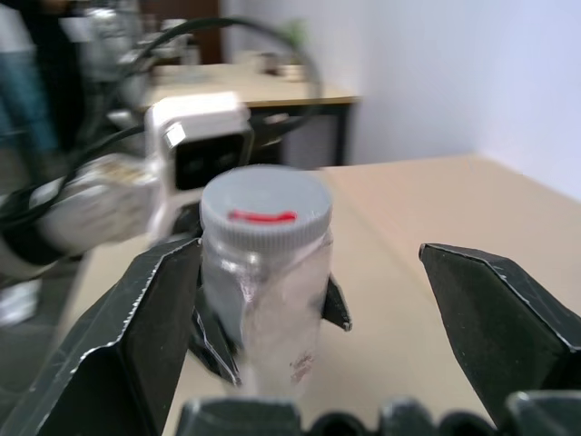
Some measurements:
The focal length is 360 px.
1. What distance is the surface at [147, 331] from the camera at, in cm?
Somewhere near 6.4 cm.
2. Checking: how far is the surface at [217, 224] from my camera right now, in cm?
It's about 13.2 cm away.
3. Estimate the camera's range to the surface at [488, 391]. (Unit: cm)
Its depth is about 7.3 cm.
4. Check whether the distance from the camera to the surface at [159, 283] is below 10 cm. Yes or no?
Yes
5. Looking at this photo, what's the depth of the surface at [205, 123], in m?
The surface at [205, 123] sits about 0.177 m away.
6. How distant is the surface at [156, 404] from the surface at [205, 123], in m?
That's roughly 0.138 m.
